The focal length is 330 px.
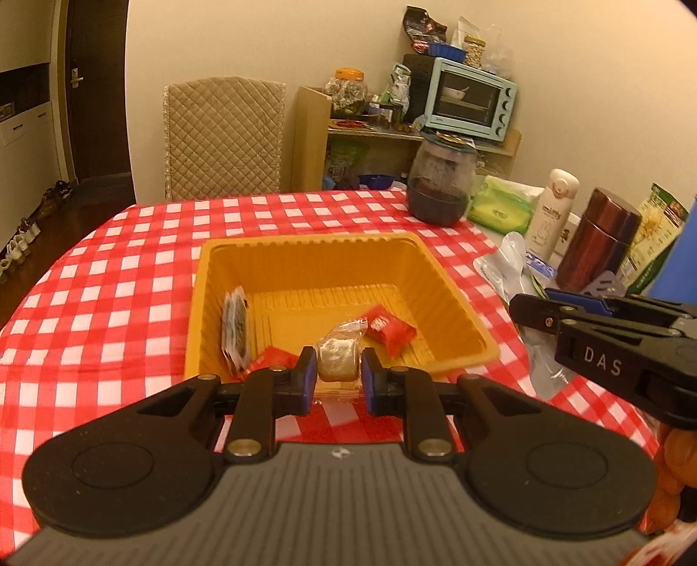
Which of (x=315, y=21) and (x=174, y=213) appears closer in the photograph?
(x=174, y=213)

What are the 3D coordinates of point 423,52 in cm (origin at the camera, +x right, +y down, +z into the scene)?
(34.3, -90.9, 106.9)

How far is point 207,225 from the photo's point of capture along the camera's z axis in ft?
1.66

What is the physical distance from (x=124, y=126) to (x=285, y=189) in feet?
6.57

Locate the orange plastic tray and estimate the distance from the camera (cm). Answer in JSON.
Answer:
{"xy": [305, 261], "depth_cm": 39.4}

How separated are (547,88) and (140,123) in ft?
5.50

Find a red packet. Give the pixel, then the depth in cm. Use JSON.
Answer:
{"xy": [389, 333], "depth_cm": 33.3}

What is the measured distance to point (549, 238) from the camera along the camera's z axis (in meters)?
0.52

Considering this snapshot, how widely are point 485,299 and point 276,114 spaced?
96.0cm

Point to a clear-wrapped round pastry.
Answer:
[339, 358]

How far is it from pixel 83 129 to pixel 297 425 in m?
3.23

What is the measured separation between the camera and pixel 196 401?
3.07 inches

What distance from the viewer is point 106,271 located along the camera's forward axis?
0.38 meters

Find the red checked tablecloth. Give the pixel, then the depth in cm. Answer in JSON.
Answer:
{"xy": [108, 282], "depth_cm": 36.5}

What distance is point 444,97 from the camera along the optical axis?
1105mm

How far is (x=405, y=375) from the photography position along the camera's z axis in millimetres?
101

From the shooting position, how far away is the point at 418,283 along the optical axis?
39.3 centimetres

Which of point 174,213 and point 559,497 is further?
point 174,213

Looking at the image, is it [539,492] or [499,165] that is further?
[499,165]

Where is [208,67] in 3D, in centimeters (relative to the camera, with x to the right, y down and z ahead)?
(-51.4, -81.4, 101.2)

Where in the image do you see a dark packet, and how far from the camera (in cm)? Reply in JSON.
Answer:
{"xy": [235, 333], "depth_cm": 28.4}

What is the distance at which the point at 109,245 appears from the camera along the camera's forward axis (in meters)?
0.43
